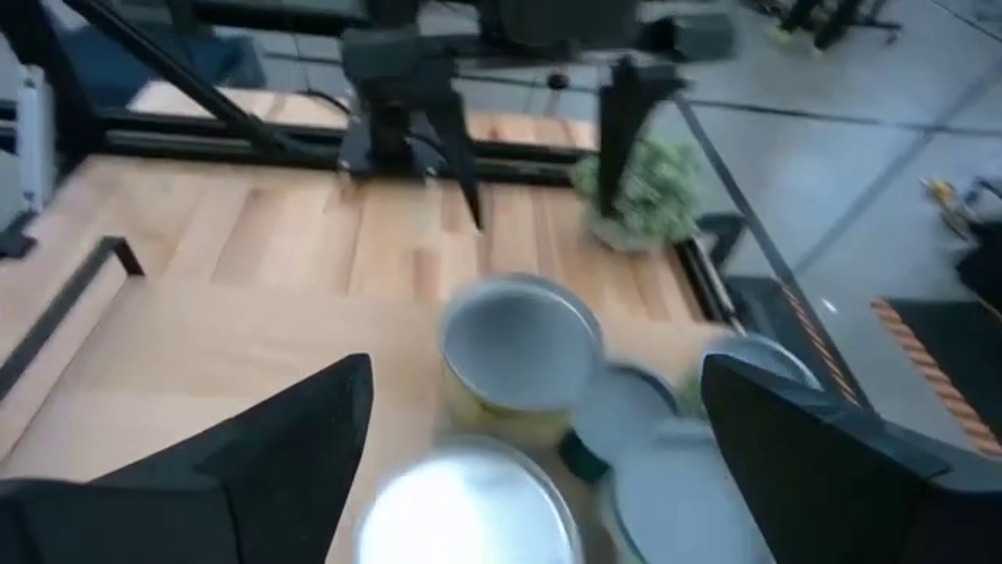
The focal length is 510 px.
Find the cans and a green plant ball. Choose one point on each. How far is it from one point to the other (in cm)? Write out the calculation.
Cans: at (520, 348), depth ≈ 21.3 cm
Green plant ball: at (650, 187), depth ≈ 52.9 cm
Gap across the image ≈ 19.7 cm
Depth gap = 52.9 - 21.3 = 31.6 cm
Total distance = sqrt(gap across the image^2 + depth gap^2) = sqrt(19.7^2 + 31.6^2) = 37.2 cm
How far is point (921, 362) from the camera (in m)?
1.709
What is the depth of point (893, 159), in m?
2.694
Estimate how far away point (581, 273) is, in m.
0.592
